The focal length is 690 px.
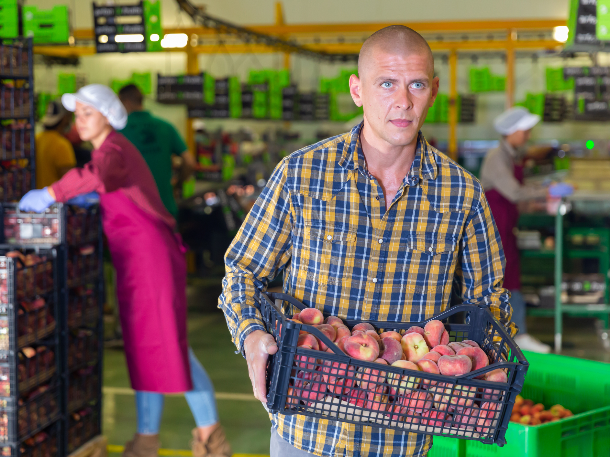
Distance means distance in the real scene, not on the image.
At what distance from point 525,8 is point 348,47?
13.0 feet

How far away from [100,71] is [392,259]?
12.7m

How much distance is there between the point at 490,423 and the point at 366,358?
0.90 ft

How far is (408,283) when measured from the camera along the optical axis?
5.71 feet

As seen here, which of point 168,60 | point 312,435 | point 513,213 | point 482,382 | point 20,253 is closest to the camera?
point 482,382

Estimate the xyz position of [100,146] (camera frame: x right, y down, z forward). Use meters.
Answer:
(-0.98, -0.40, 3.30)

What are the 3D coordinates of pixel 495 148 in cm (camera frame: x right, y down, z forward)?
(154, -65, 562)

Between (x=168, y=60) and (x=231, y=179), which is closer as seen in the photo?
(x=231, y=179)

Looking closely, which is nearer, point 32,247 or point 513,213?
point 32,247

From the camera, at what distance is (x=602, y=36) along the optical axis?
521 cm

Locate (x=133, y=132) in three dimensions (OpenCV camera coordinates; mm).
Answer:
(-1292, -726, 5178)

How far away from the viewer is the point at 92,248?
355 centimetres

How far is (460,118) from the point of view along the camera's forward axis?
39.7 ft

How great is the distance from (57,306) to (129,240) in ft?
1.50

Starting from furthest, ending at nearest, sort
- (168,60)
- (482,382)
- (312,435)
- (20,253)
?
1. (168,60)
2. (20,253)
3. (312,435)
4. (482,382)

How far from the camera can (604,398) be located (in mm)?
2769

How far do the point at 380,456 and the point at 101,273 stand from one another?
94.6 inches

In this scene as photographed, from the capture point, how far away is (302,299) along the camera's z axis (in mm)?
1772

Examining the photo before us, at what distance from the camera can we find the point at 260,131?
13.7 metres

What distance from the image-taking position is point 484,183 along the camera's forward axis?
221 inches

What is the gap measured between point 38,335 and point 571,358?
7.55 ft

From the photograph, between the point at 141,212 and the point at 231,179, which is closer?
the point at 141,212

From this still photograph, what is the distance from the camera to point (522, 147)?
10.1 m
